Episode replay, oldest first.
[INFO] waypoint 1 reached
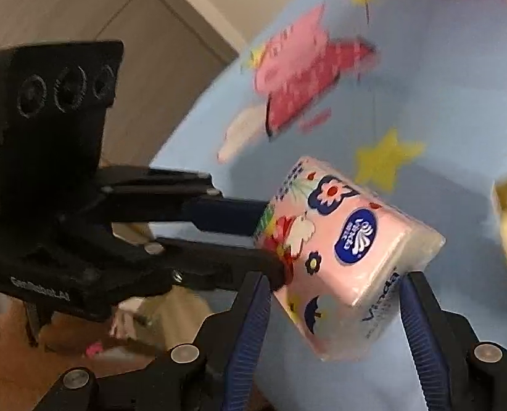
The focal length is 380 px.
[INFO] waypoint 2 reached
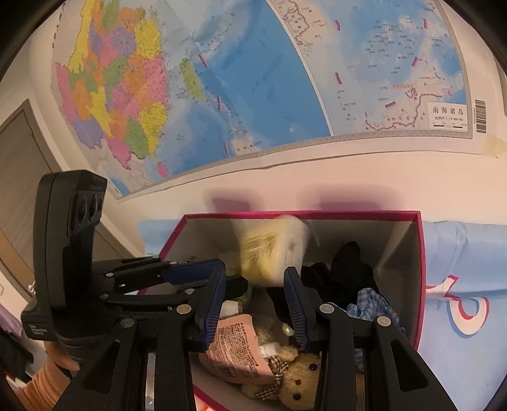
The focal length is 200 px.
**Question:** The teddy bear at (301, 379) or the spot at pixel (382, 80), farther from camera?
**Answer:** teddy bear at (301, 379)

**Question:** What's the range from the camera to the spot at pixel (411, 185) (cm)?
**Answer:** 13.3

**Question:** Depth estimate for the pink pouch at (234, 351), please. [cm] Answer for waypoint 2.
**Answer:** 14.3

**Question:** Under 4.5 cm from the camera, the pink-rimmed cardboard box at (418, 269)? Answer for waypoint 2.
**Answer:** no

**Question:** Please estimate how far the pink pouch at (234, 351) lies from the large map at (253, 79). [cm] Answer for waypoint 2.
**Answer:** 23.4

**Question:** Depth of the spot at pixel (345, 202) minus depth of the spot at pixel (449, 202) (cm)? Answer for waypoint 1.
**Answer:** -4.3

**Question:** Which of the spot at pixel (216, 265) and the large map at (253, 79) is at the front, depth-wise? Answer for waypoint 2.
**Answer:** large map at (253, 79)

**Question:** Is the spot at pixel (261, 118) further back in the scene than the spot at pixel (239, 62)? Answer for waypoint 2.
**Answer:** yes

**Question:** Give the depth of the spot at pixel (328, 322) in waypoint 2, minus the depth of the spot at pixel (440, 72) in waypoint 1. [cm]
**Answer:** -15.5

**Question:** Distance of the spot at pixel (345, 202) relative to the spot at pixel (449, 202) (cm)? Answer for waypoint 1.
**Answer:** 7.9

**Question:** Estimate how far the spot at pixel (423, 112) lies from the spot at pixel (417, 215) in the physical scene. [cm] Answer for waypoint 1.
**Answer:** 7.7

